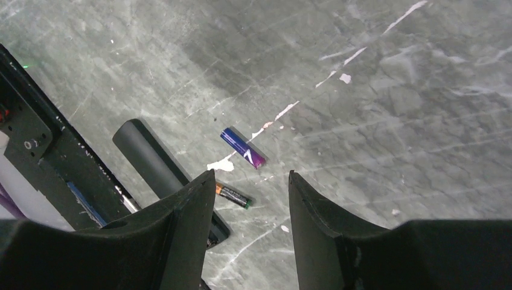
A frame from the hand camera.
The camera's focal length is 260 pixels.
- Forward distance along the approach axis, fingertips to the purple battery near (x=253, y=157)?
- Around 2.0 in.
